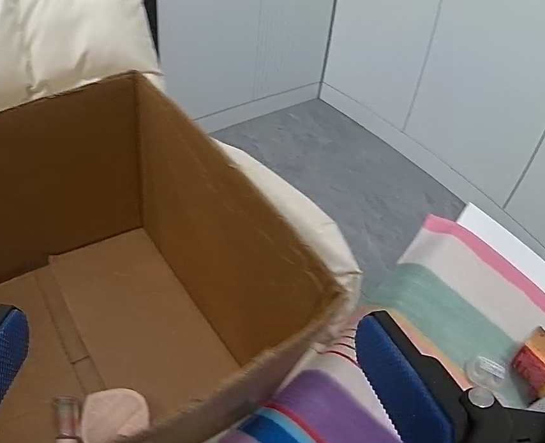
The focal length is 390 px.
Guess how far the surface at (x=219, y=109) is from the lens. (Unit: metres) -> 1.3 metres.
Please compute the straight-line distance between the surface at (x=346, y=118) and the surface at (x=441, y=184). (Unit: metres) -> 0.5 metres.
Judge whether the surface at (x=254, y=89) lies more than 3 metres away from the camera. (Y/N) -> N.
Quick one: depth of the surface at (x=274, y=68), in metres? -> 1.4 metres.
What distance is the surface at (x=441, y=184) from the camera at, in metres? -> 1.3 metres.
Report the depth value at the surface at (x=252, y=136). (Unit: metres) -> 1.4 metres.
